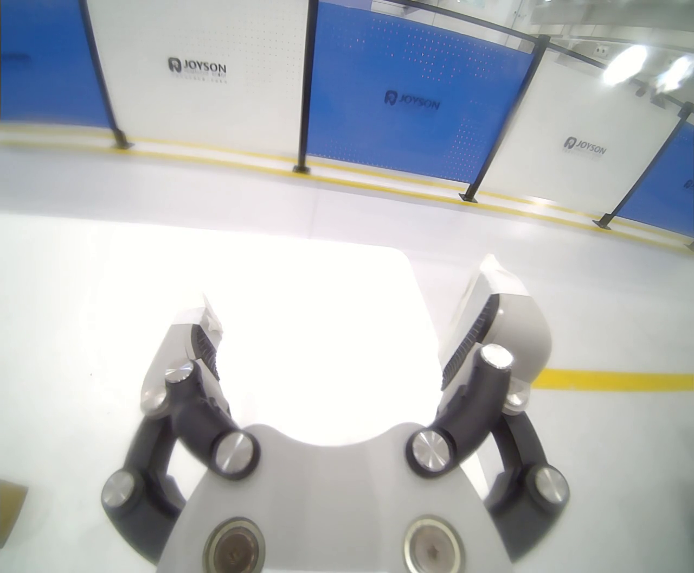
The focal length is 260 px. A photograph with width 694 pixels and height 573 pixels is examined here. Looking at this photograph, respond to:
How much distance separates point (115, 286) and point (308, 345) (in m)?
0.266

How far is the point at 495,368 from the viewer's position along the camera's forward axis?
7.1 cm

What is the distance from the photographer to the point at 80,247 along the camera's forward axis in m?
0.365

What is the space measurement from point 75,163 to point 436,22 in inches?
101.81

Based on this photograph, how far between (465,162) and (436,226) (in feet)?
2.195

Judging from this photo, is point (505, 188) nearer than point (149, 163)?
No

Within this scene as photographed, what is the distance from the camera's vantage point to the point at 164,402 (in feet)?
0.247

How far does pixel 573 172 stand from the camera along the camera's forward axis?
205.3cm

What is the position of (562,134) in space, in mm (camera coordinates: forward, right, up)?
(1858, 1653, 1081)

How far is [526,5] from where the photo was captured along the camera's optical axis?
4.698 ft

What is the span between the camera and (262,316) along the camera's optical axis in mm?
331

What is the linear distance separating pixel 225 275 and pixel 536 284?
180.2 cm

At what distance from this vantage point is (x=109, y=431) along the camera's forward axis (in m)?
0.217

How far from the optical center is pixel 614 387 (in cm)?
113.2

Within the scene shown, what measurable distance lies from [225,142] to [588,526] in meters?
2.807

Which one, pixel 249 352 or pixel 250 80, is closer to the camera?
pixel 249 352

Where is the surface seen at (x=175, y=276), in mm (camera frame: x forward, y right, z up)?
(355, -234, 1)

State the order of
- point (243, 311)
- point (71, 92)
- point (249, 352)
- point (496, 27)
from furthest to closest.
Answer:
point (71, 92) → point (496, 27) → point (243, 311) → point (249, 352)

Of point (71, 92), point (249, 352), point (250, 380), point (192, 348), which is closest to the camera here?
point (192, 348)

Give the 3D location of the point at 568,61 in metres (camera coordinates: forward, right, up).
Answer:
(1.551, 1.479, 1.425)

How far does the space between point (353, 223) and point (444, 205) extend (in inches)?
35.22

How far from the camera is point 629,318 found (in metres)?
1.487

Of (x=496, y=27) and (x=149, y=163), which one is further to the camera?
(x=149, y=163)
